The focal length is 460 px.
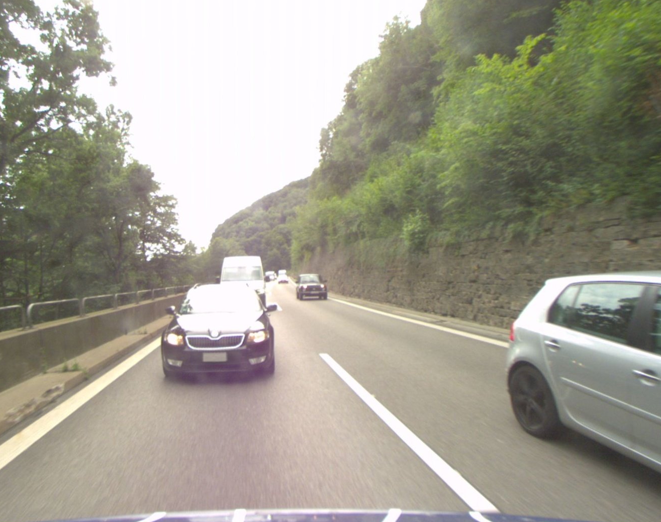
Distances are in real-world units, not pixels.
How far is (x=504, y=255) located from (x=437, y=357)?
4.61m

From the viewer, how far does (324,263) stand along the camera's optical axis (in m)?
45.6

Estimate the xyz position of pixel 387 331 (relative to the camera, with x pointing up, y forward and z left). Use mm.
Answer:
(-1969, 13085, -1450)

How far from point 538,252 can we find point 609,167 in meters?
2.21

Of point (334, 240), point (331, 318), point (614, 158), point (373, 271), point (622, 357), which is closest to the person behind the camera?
point (622, 357)

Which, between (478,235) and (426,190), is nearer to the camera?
(478,235)

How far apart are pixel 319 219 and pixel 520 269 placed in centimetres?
3674

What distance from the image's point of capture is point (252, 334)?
8.61 metres

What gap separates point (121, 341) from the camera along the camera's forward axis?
10911mm

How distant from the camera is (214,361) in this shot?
620cm

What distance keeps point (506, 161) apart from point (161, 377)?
984cm

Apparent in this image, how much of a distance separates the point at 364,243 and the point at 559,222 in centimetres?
1734

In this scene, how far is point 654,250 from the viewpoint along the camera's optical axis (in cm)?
838

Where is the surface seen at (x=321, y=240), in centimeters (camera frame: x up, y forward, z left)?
(205, 4894, 134)

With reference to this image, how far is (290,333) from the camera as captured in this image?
42.7 feet

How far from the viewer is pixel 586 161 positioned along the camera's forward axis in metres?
10.4

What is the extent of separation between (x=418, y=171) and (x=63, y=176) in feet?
52.7

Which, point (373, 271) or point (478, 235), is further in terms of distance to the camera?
point (373, 271)

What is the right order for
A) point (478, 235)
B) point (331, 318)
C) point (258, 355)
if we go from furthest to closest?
point (331, 318) > point (478, 235) > point (258, 355)

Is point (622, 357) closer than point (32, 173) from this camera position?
Yes

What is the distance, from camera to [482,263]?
1356 cm

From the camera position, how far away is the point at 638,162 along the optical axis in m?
9.07

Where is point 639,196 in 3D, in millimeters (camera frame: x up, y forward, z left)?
(1043, 8818, -4960)
